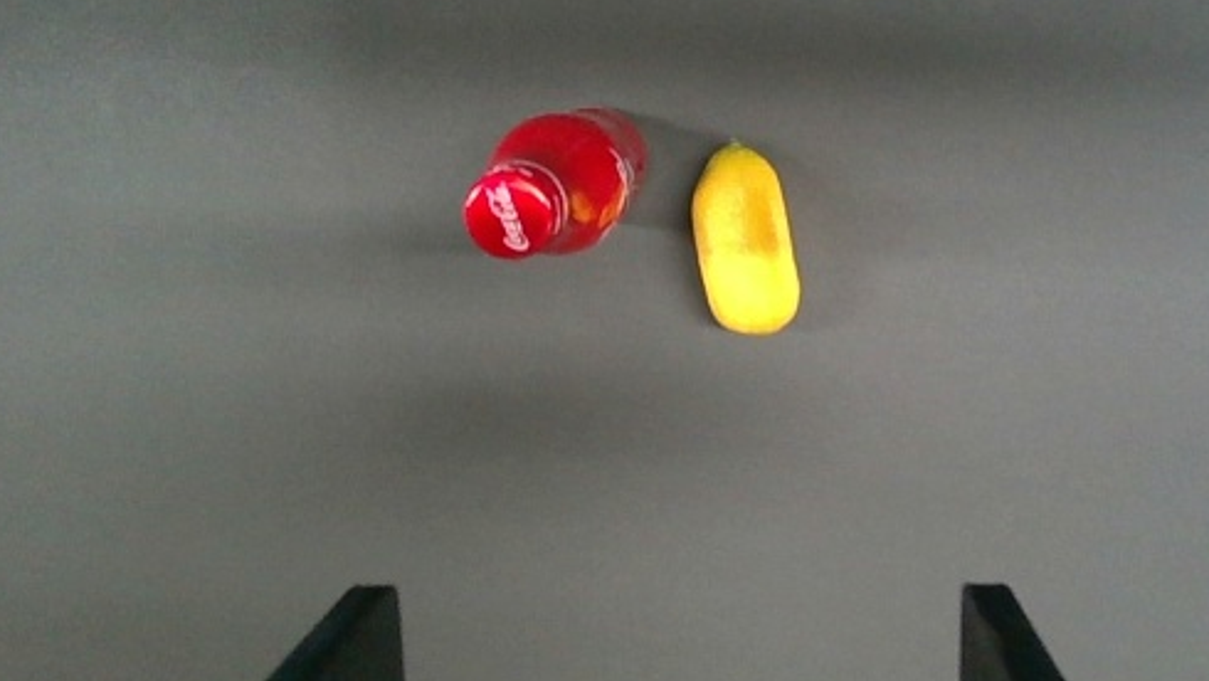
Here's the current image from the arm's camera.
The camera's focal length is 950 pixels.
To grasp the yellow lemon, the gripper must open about 4.2 cm.
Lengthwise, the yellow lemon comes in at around 8.5 cm.
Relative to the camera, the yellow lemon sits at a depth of 41.5 cm.
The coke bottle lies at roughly 28.4 cm from the camera.
